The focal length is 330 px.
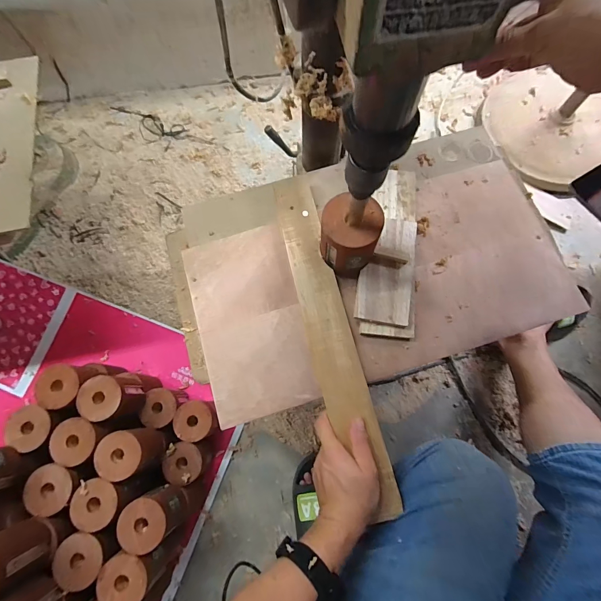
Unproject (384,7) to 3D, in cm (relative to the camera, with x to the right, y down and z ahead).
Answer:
(4.0, -14.1, 15.8)

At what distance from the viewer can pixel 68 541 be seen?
52.2 centimetres

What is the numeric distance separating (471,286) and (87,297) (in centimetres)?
85.9

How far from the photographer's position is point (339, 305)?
0.47m

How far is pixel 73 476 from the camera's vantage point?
1.829ft

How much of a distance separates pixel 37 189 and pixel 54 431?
661 mm

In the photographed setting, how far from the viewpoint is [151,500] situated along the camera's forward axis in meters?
0.55

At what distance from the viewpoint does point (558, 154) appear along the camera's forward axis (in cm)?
88.9

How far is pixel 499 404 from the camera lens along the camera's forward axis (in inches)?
29.46

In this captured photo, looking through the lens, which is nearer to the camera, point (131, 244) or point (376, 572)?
point (376, 572)

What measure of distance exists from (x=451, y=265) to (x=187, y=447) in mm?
594

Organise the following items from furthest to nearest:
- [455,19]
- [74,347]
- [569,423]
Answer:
1. [74,347]
2. [569,423]
3. [455,19]

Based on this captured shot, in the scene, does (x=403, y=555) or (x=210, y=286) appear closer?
(x=403, y=555)

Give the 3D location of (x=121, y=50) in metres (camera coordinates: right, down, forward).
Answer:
(-0.499, -0.698, 0.913)

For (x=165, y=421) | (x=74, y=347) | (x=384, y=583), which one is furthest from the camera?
(x=74, y=347)

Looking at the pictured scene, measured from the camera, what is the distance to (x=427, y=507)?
0.38m

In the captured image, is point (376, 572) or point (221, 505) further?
point (221, 505)

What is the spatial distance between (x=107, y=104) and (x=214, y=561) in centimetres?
126.5

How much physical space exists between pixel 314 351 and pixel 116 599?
0.49 m

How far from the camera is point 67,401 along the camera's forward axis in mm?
591

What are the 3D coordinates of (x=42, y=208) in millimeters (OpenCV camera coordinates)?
(-691, -247, 878)

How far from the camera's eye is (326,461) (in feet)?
1.32

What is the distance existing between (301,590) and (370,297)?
1.094 feet
